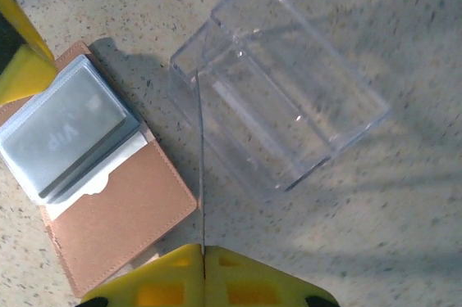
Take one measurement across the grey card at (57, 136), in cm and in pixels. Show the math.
Actual size ≈ 9.5 cm
Opposite edges: (13, 173), (112, 90)
Size in the image = √((112 − 13)² + (173 − 90)²) = 129 px
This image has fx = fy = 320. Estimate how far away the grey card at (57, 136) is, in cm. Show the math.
Depth = focal length × actual size ÷ size in the image = 320 × 9.5 ÷ 129 = 23.6 cm
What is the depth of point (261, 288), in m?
0.070
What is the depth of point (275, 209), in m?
0.220
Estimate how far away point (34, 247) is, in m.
0.245
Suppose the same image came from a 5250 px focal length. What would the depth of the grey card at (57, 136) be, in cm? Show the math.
Depth = focal length × actual size ÷ size in the image = 5250 × 9.5 ÷ 129 = 386.6 cm
